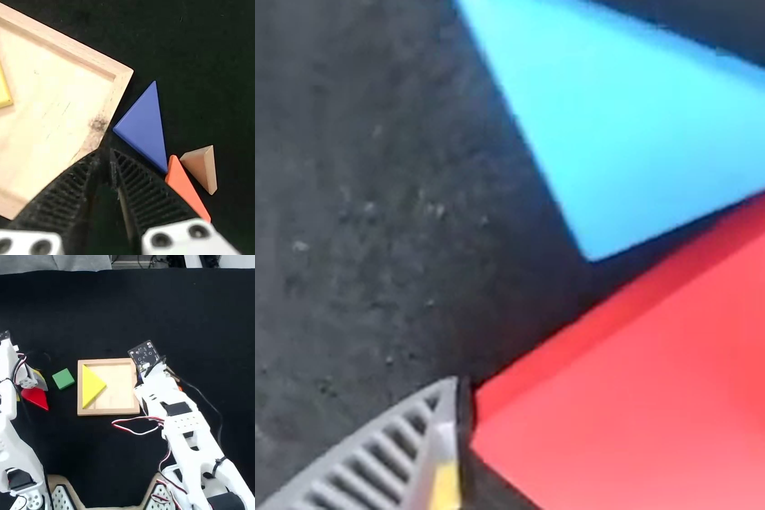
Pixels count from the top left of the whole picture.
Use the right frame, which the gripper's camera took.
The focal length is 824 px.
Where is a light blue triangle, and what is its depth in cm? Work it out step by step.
Position in the image: (649, 126)
Endpoints: (587, 259), (673, 36)
Size in the image = sqrt((673 - 587)^2 + (259 - 36)^2) = 239 px
True size: about 2.5 cm
Depth = focal length * true size / size in the image = 824 * 2.5 / 239 = 8.6 cm
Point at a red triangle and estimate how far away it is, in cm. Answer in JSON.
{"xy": [689, 396], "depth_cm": 10.2}
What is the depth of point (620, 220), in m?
0.09
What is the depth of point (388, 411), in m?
0.11
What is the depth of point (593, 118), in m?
0.08
